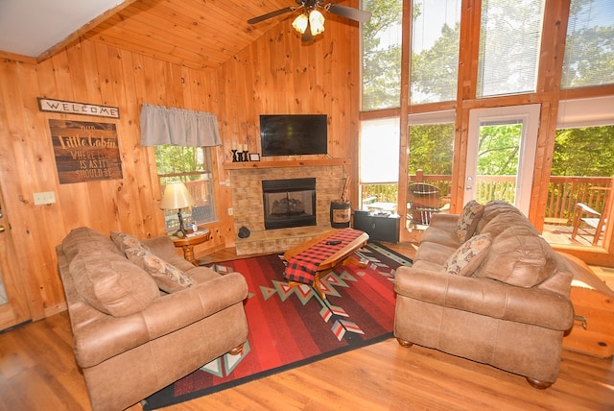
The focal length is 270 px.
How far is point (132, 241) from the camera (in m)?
2.140
